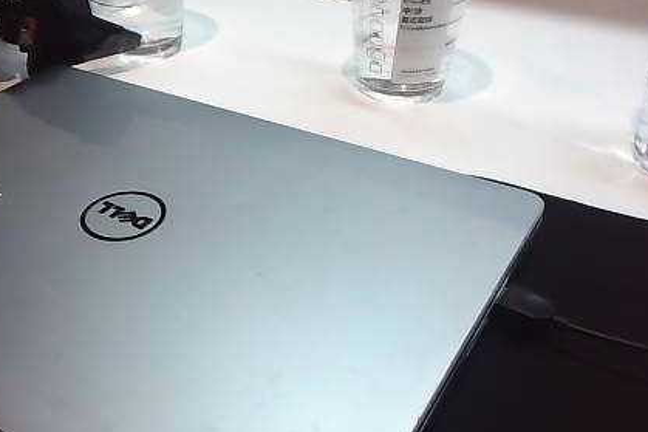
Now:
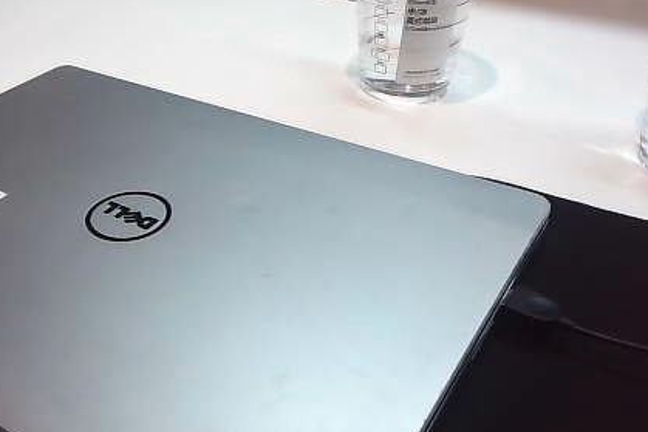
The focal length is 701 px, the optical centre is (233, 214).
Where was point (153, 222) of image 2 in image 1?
[148, 221]
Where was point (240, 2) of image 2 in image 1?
[236, 2]
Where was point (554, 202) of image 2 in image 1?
[549, 201]
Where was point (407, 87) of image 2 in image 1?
[402, 86]
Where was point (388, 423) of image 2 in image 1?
[384, 422]
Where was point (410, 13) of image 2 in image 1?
[405, 12]
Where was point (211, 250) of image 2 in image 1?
[206, 249]
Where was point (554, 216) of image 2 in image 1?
[546, 214]
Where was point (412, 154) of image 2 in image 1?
[408, 153]
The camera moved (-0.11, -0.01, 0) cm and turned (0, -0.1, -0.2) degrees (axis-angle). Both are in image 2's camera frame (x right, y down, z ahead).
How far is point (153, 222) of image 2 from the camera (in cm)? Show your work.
Same point in image 1: (148, 221)
Lens distortion: small
With the camera's turn undone = (148, 221) rotated by (0, 0.1, 0.2) degrees = (149, 221)
Shift in x = 149 − 153 = -4 px, too small to triangulate
Depth ≈ 32.5 cm
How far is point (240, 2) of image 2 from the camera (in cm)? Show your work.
Same point in image 1: (236, 2)
Lens distortion: small
With the camera's turn undone = (236, 2) rotated by (0, 0.1, 0.2) degrees = (238, 2)
Shift in x = 238 − 240 = -2 px, too small to triangulate
Depth ≈ 64.5 cm
